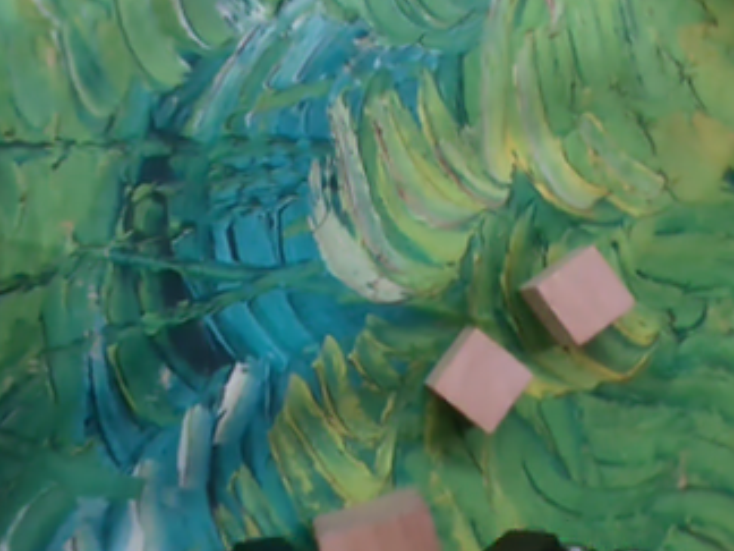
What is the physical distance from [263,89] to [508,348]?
0.101 meters

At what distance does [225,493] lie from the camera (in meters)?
0.281

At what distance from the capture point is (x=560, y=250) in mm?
292

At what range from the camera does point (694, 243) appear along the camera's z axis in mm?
294

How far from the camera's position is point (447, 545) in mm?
286

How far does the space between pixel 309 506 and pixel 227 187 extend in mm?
91

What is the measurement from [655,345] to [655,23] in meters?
0.094

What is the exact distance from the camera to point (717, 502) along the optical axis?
0.960ft

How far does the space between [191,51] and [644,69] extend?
13.0 cm

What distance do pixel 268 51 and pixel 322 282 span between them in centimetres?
6.7

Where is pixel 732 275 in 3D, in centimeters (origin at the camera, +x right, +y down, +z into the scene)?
(10.7, 0.0, 29.5)

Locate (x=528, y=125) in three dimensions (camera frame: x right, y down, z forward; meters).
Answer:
(0.047, -0.043, 0.293)

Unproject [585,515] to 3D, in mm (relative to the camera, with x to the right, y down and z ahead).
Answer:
(62, 68, 289)

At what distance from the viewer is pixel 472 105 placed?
29.1 centimetres

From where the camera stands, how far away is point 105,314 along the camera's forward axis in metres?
0.282

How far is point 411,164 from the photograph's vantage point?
29.0cm

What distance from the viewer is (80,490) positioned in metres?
0.278

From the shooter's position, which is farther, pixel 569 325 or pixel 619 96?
pixel 619 96

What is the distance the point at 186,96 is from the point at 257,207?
0.119 ft
